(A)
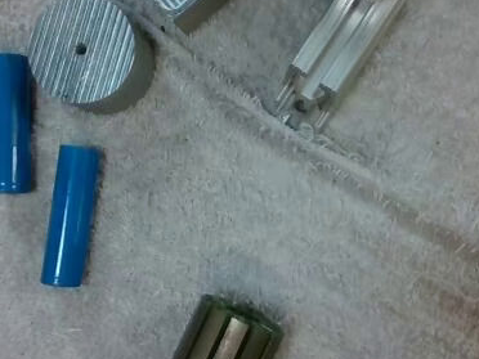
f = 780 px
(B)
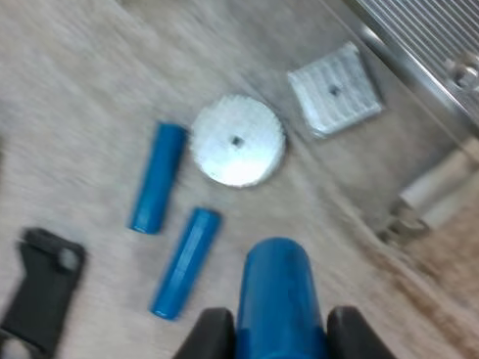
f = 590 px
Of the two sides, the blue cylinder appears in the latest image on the left.
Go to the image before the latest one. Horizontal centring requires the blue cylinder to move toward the right.
